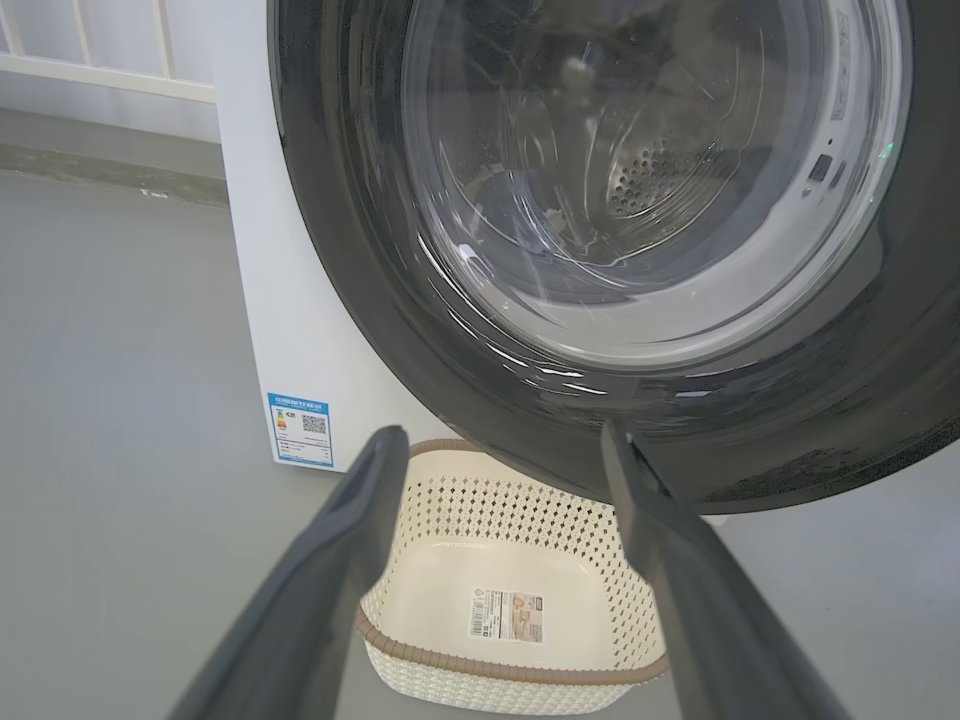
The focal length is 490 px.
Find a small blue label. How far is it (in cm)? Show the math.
Location: (300, 416)
Endpoints: (273, 432), (330, 428)
Size in pixels = sqrt((330 - 273)^2 + (432 - 428)^2) = 57 px
True size ≈ 6.6 cm
Distance from the camera = focal length * true size / size in pixels = 490 * 6.6 / 57 = 56.7 cm
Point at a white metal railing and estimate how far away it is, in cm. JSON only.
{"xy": [113, 76], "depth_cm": 91.5}
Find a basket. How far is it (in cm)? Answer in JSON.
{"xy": [508, 568], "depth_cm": 53.0}
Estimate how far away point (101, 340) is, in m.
0.671
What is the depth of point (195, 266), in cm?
83.8
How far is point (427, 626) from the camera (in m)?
0.466
